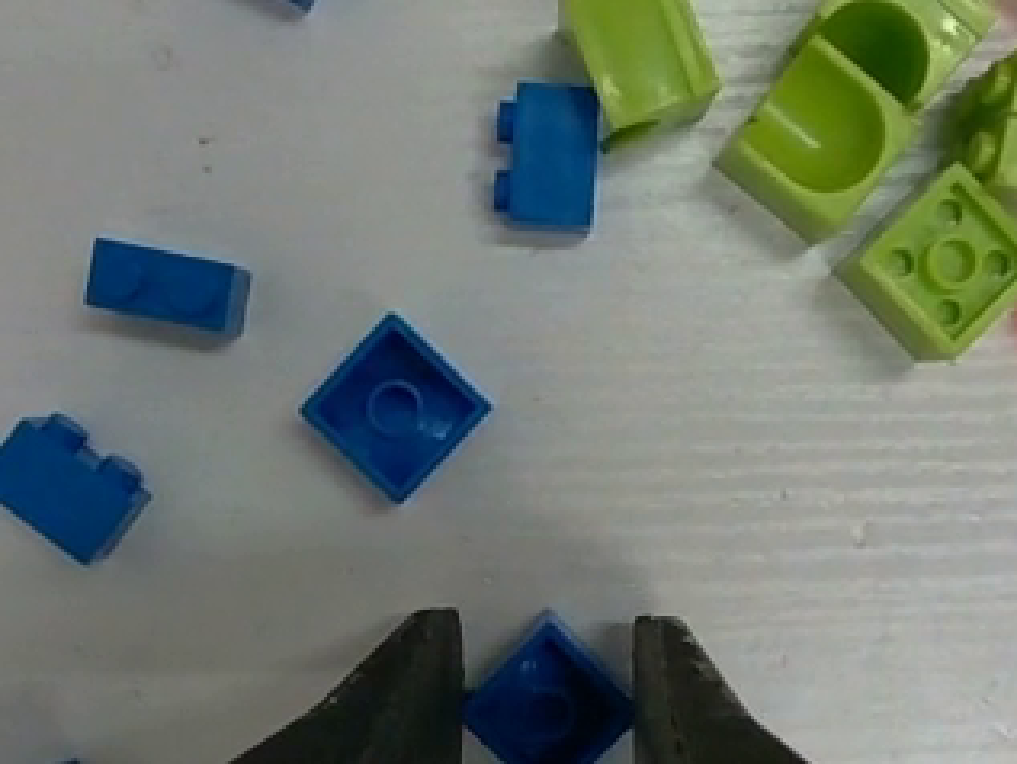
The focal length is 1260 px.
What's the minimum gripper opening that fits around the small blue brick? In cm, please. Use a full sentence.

The real-world width of the small blue brick is close to 1.7cm.

